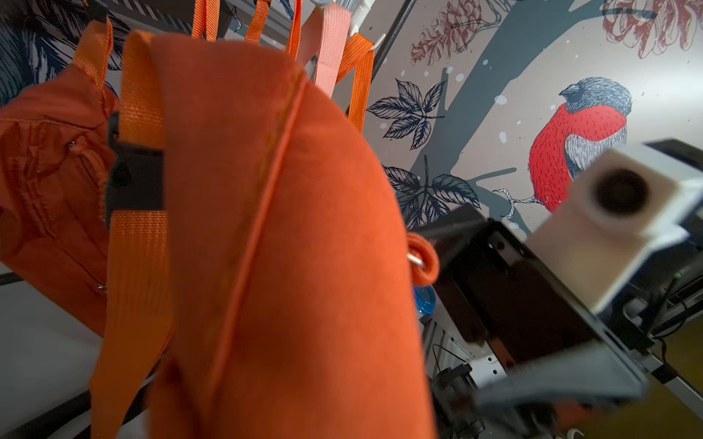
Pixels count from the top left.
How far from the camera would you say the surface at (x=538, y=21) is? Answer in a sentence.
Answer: In camera coordinates, the surface at (x=538, y=21) has a depth of 500 mm.
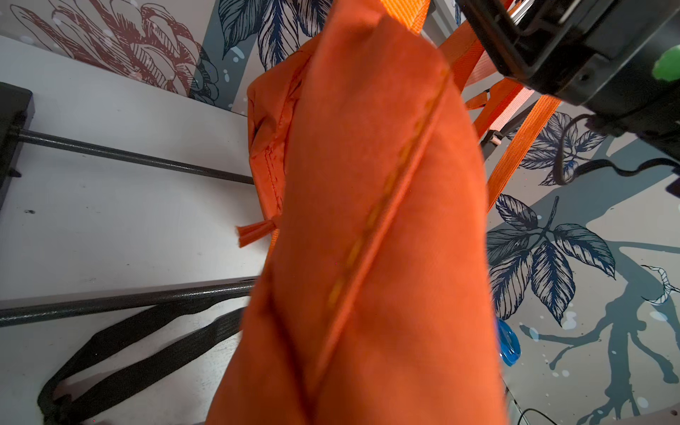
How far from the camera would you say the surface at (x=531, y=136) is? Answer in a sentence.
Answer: In camera coordinates, the surface at (x=531, y=136) has a depth of 371 mm.
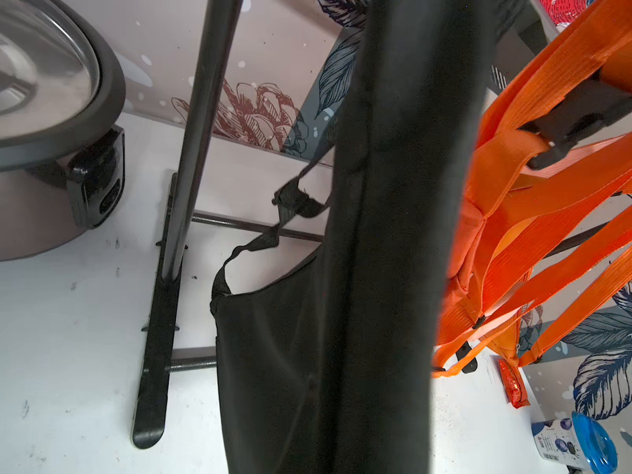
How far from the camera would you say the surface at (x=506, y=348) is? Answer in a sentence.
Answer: In camera coordinates, the surface at (x=506, y=348) has a depth of 487 mm.
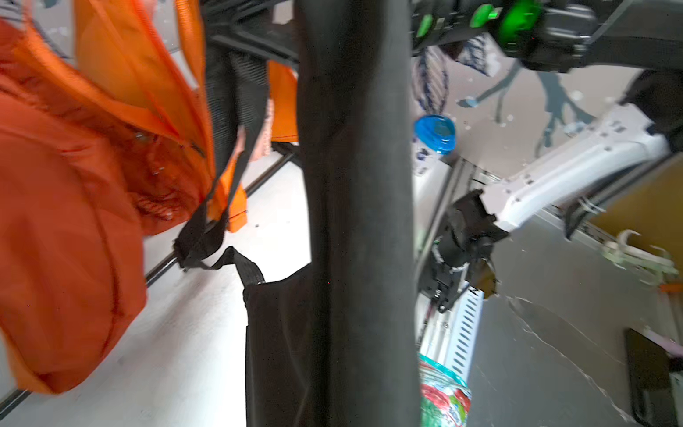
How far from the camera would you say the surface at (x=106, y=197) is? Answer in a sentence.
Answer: In camera coordinates, the surface at (x=106, y=197) has a depth of 273 mm.
